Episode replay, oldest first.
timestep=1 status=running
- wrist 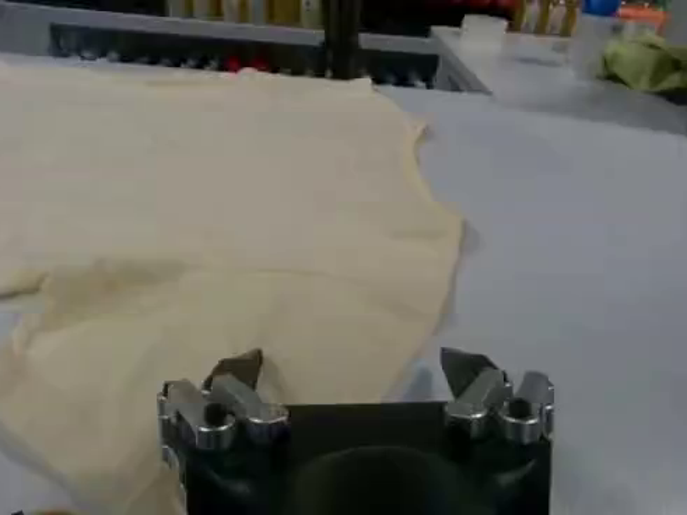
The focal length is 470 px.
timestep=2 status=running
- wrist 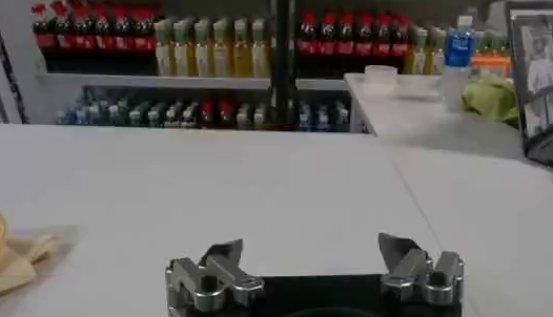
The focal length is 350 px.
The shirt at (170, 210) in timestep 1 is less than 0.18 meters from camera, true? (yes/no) No.
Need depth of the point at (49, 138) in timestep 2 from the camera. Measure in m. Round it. Approx. 0.62 meters.
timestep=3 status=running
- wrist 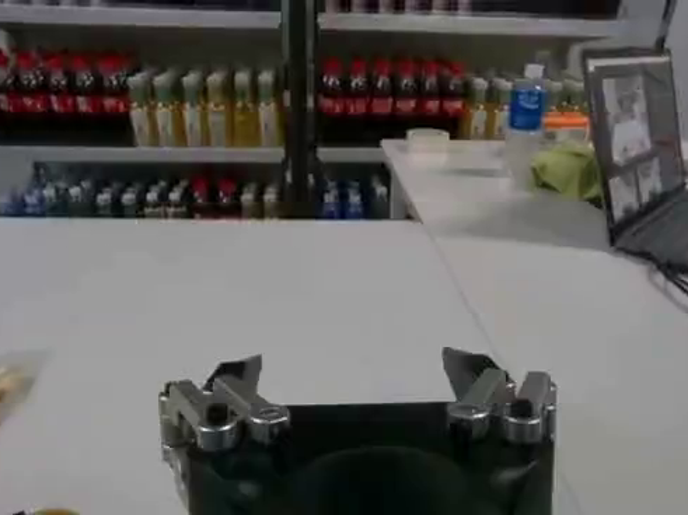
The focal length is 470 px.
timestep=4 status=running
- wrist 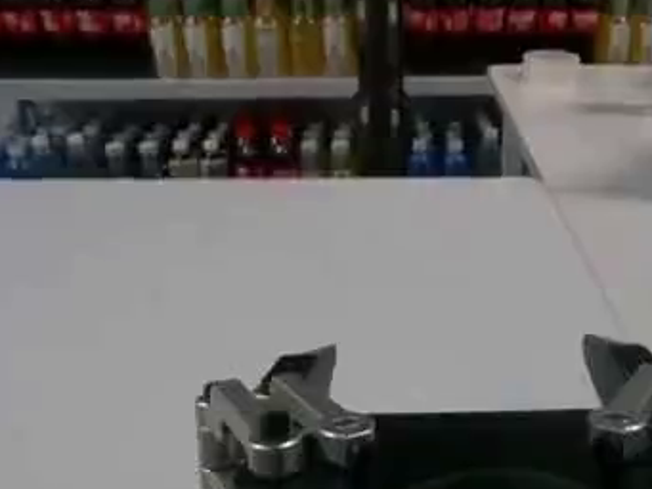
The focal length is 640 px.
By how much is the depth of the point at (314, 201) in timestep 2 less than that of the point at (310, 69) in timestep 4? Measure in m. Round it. 0.96 meters.
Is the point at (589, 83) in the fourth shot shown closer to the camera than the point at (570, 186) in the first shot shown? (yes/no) No.
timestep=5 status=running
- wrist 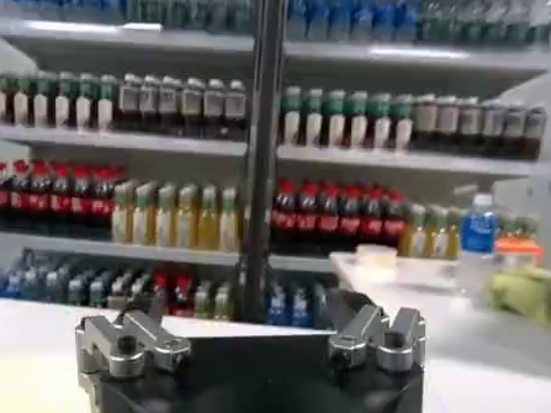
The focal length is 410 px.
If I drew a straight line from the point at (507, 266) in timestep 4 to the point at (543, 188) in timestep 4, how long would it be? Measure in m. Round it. Approx. 0.18 meters.
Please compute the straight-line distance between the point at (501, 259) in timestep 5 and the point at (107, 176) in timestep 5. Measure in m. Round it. Approx. 1.17 meters.
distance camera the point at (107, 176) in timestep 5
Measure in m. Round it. Approx. 1.35 meters.
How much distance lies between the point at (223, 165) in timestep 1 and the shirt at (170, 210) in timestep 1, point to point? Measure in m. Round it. Approx. 0.07 meters.
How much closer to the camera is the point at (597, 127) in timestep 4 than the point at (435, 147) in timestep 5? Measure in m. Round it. 0.60 meters.
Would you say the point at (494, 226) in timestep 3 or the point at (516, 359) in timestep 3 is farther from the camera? The point at (494, 226) in timestep 3.
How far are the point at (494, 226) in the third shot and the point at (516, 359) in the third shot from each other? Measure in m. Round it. Approx. 0.32 meters.
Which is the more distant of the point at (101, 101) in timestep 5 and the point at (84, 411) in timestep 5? The point at (101, 101) in timestep 5.
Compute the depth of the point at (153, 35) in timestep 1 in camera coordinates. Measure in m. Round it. Approx. 1.33 meters.
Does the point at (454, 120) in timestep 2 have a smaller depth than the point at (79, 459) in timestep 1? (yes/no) No.
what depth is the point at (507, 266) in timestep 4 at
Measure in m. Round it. Approx. 0.50 meters.
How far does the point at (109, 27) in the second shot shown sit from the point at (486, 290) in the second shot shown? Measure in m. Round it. Approx. 1.45 meters.
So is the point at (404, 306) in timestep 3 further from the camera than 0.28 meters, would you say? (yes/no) Yes.
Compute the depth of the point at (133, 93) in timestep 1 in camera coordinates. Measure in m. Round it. Approx. 0.47 meters.
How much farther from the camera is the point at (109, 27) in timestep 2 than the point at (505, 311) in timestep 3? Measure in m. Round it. 0.89 meters.
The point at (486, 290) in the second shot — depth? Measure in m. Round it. Approx. 0.29 meters.
